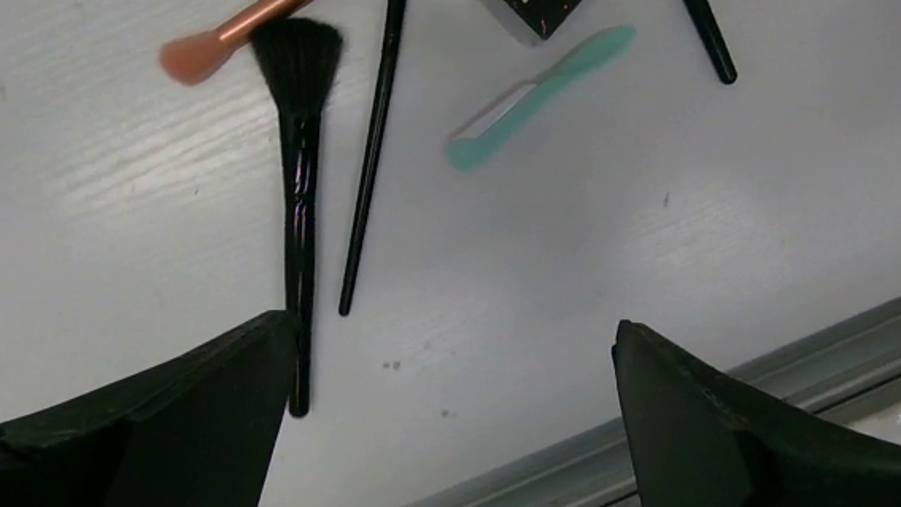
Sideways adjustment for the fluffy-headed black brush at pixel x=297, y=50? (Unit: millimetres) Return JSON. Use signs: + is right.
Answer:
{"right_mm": -71}
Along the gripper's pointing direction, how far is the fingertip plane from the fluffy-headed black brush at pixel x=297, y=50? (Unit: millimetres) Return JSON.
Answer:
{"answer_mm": 155}
